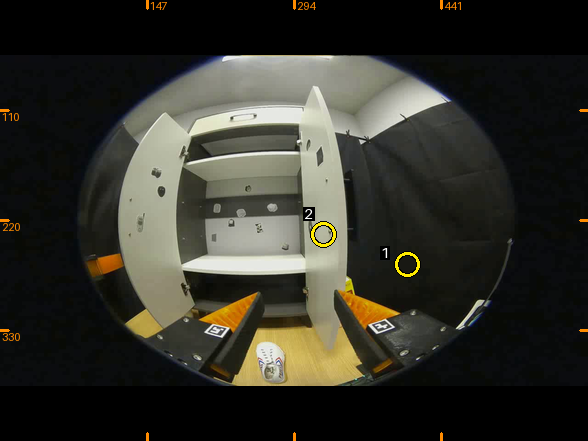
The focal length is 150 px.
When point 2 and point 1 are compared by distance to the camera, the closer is point 2.
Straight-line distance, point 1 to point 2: 881 mm.
